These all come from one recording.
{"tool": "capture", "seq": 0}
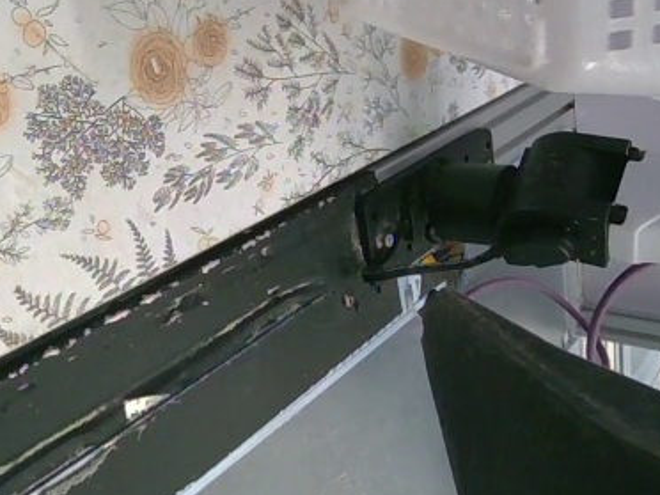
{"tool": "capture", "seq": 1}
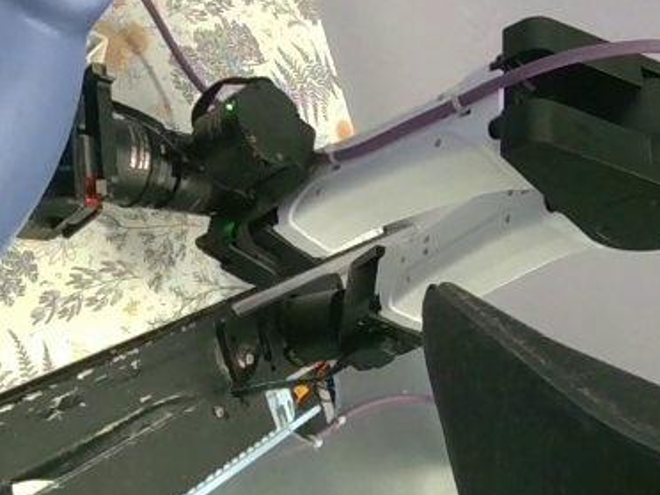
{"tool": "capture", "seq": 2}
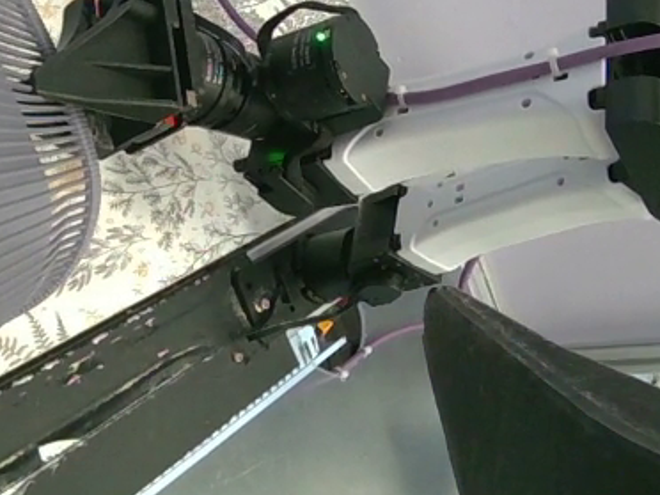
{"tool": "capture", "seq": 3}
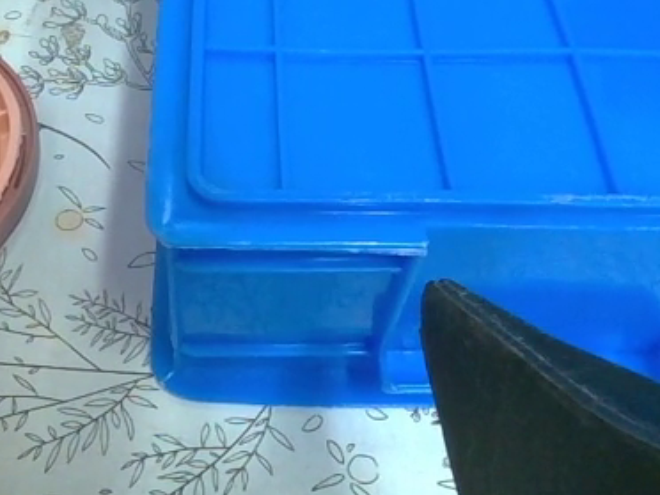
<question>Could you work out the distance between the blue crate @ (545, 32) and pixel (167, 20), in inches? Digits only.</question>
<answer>3.6</answer>
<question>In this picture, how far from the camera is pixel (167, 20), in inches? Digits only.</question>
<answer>6.9</answer>
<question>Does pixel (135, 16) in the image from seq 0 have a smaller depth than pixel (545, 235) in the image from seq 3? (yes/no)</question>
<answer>No</answer>
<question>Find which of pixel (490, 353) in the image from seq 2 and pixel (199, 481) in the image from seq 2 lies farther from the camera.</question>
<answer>pixel (199, 481) in the image from seq 2</answer>
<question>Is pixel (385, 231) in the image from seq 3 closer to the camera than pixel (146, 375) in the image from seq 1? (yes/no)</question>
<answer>Yes</answer>
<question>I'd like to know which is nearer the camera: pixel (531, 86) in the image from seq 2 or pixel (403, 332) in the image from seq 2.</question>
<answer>pixel (531, 86) in the image from seq 2</answer>
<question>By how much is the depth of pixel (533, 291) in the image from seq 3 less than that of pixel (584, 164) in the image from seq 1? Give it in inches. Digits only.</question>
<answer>8.7</answer>
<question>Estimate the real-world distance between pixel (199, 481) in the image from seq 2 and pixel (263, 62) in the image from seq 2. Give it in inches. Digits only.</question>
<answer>13.6</answer>
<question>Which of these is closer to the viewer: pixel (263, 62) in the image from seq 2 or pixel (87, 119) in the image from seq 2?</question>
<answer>pixel (87, 119) in the image from seq 2</answer>
